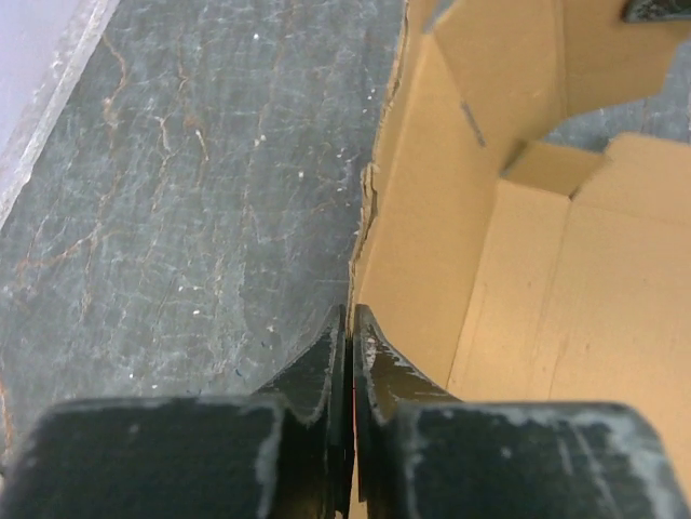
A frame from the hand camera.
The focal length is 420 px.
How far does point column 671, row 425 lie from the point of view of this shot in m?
0.302 m
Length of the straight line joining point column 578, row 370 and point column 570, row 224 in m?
0.113 m
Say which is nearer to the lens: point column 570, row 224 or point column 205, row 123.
Point column 570, row 224
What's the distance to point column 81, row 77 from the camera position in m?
0.424 m
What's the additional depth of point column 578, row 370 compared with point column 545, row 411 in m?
0.284 m
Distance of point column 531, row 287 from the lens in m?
0.331 m
